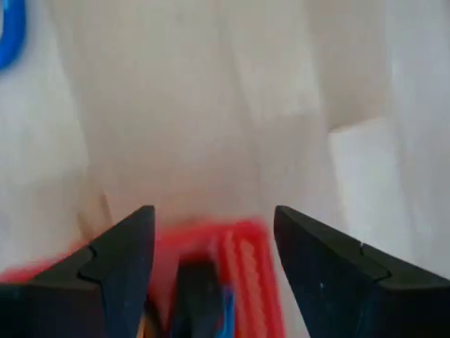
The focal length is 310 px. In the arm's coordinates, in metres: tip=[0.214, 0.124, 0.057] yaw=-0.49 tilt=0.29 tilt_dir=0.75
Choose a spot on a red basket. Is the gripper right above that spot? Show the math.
Red basket: pixel (233, 243)
Where the gripper would land: (196, 188)
Gap right in the picture ~ 0.023 m
Gap up in the picture ~ -0.033 m
Picture right, in the arm's axes = (cos(yaw), sin(yaw)) = (cos(-0.49), sin(-0.49)) = (0.882, -0.471)
Picture up, in the arm's axes = (-sin(yaw), cos(yaw)) = (0.471, 0.882)
Move = gap right * picture right + gap up * picture up = 0.023 * (0.882, -0.471) + (-0.033) * (0.471, 0.882) = (0.005, -0.040) m
Goal = tip + move = (0.214, 0.124) + (0.005, -0.040) = (0.219, 0.084) m
Distance to move = sqrt(0.005**2 + (-0.040)**2) = 0.040 m
Lined up (within 0.02 m)? 0.040 >= 0.02, so no
